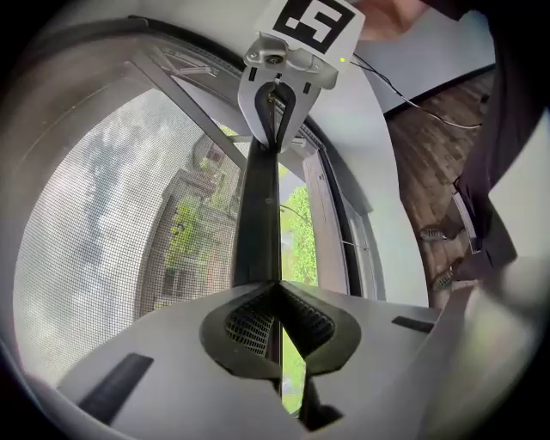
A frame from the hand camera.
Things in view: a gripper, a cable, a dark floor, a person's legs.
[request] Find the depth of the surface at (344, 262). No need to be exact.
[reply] Roughly 28 centimetres
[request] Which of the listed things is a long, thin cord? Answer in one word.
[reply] Cable
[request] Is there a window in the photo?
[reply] Yes, there is a window with a mesh screen.
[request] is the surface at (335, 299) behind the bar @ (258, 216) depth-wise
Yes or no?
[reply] No
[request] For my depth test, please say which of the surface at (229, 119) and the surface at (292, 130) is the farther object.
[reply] The surface at (229, 119)
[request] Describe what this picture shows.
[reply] A wide-angle view shows gripper jaws by the dark frame of a screened window, with a building, greenery and cloudy sky outside and a person standing on a dark wood-look floor at the right.
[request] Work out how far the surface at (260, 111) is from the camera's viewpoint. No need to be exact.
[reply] Roughly 13 centimetres
